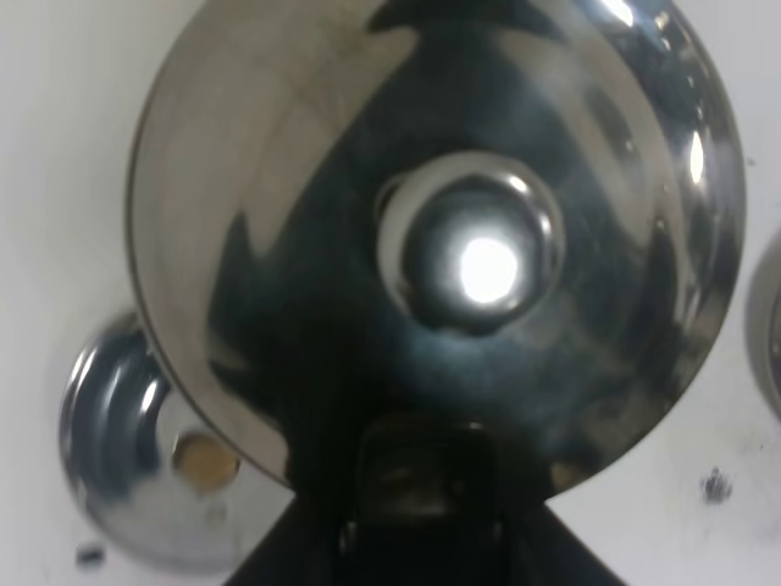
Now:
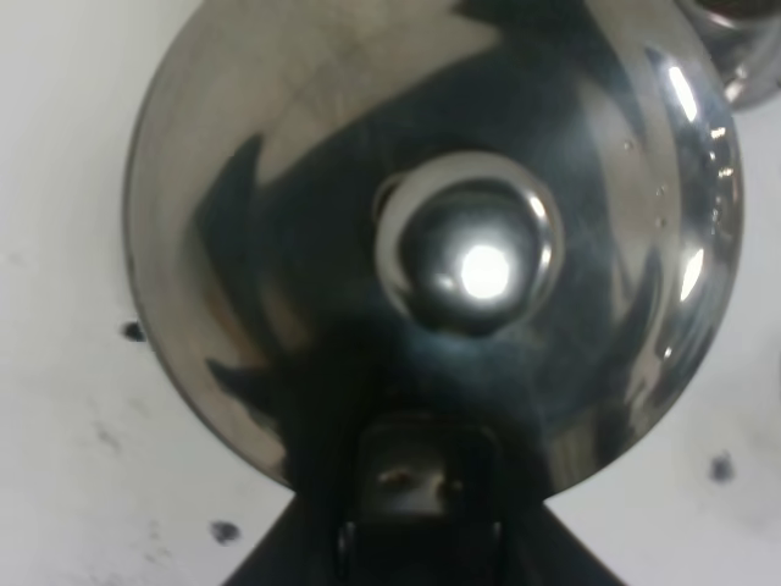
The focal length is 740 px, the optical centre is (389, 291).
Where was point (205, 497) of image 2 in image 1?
out of view
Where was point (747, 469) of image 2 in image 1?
[742, 486]
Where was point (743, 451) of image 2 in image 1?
[735, 472]
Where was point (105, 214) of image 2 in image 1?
[26, 465]
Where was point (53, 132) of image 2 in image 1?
out of view
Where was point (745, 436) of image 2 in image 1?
[730, 456]
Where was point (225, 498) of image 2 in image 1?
out of view
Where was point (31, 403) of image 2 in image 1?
out of view
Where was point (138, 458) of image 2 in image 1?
out of view
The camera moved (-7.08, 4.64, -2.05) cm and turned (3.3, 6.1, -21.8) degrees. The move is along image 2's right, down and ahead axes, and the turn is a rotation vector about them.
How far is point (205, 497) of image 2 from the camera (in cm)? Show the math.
Match in image 1: out of view, so can't triangulate
Depth by eye ≈ 25.3 cm
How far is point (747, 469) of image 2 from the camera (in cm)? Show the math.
Match in image 1: (742, 486)
Lens distortion: small
Corrected for the turn = (742, 486) rotated by (-3.3, -6.1, 21.8) degrees = (556, 625)
Shift in x = 556 - 747 = -191 px
Pixels from centre = 556 - 389 = 167 px
Depth = (focal length * move right - pixels from centre * move ahead) / shift = (740 * (-7.08) - 167 * (-2.05)) / (-191) = (-5239.2 - (-342.35)) / (-191) = -4896.85 / (-191) = 25.6 cm
